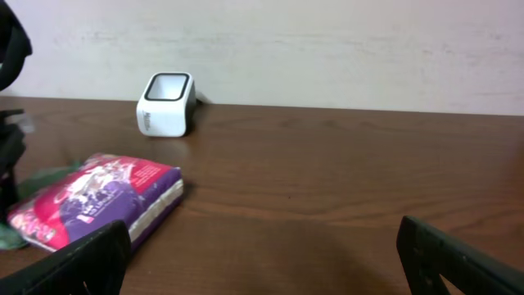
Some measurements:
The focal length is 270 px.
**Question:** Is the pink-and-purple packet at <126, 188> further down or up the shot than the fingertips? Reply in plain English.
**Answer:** The pink-and-purple packet at <126, 188> is further up in the shot.

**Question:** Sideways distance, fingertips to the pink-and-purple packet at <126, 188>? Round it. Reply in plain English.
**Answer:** The lateral move that lines the hand up with the pink-and-purple packet at <126, 188> is 14 centimetres to the left.

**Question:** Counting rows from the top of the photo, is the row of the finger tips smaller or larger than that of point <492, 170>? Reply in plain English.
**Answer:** The row number is larger for the finger tips.

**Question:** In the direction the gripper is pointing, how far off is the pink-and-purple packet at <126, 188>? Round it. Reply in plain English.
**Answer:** Along the gripper's pointing direction, the pink-and-purple packet at <126, 188> lies ahead of the fingertips by 16 centimetres.

